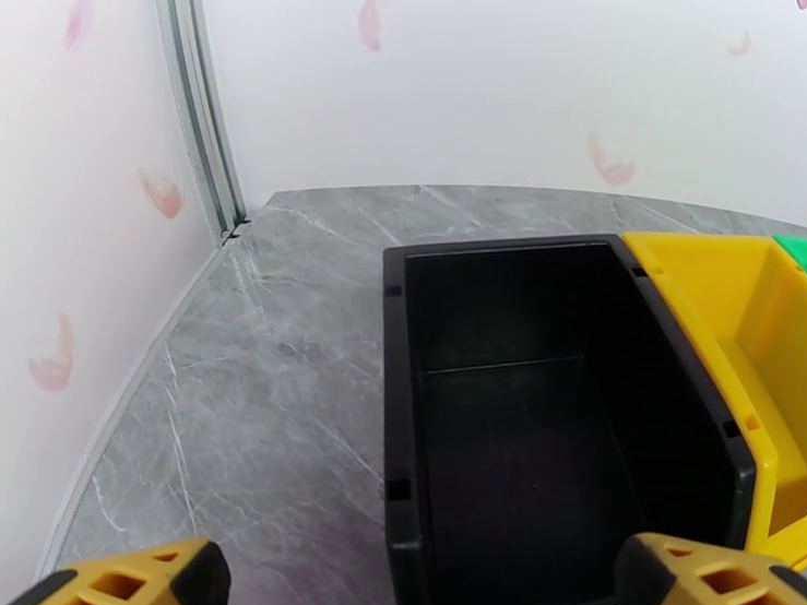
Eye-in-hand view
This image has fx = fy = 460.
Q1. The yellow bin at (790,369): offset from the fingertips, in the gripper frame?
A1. Right: 216 mm, down: 23 mm and forward: 114 mm

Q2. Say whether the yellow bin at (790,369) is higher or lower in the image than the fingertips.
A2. Higher

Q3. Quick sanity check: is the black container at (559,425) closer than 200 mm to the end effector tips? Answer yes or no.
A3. Yes

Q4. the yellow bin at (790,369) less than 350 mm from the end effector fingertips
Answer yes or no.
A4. Yes

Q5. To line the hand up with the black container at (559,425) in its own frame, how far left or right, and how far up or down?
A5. Right: 67 mm and down: 57 mm

